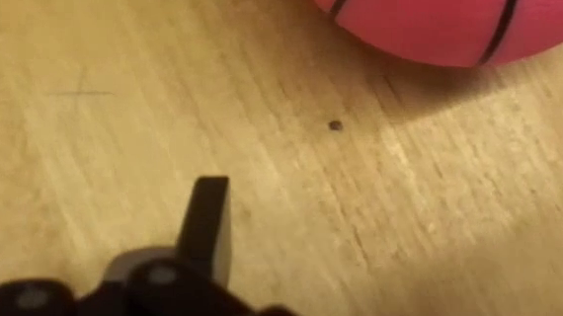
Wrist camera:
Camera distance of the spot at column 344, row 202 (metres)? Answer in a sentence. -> The range from the camera to the spot at column 344, row 202 is 0.232 metres.
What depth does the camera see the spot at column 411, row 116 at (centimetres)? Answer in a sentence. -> From the lens, the spot at column 411, row 116 is about 24.2 centimetres away.
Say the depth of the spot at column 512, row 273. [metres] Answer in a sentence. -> The distance between the lens and the spot at column 512, row 273 is 0.234 metres.
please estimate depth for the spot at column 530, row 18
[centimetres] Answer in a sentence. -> From where the picture was taken, the spot at column 530, row 18 is about 17.6 centimetres away.
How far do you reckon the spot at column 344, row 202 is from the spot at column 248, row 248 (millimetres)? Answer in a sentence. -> The spot at column 344, row 202 and the spot at column 248, row 248 sit about 34 millimetres from each other.
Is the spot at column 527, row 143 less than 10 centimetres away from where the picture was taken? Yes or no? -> no
